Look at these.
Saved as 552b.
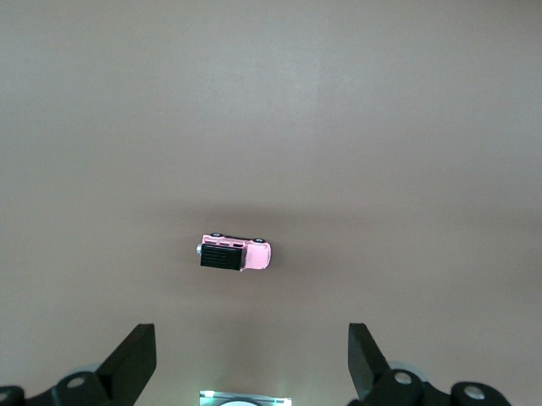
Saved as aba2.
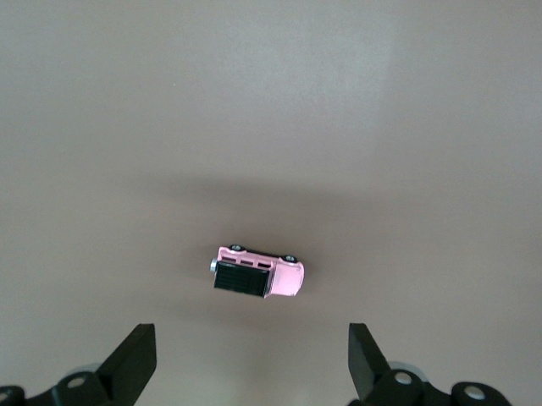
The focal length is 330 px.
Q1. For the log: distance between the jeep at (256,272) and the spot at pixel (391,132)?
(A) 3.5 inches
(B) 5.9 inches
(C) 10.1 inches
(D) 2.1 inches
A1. C

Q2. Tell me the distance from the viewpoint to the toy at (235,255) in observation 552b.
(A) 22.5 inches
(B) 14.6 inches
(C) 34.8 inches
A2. A

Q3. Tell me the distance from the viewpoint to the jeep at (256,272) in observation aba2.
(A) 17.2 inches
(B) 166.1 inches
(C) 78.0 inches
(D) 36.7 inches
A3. A

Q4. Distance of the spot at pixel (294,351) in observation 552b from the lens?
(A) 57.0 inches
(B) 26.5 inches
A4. B

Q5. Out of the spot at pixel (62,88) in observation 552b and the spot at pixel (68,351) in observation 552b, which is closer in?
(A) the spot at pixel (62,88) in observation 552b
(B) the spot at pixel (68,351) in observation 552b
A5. A

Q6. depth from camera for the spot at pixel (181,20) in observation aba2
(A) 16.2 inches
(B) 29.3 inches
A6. A

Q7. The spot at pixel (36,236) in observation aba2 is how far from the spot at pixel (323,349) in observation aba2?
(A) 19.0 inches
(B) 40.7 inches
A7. A

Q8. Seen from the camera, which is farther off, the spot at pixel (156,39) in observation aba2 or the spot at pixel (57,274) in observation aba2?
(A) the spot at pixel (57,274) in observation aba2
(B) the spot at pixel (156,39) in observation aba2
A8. A

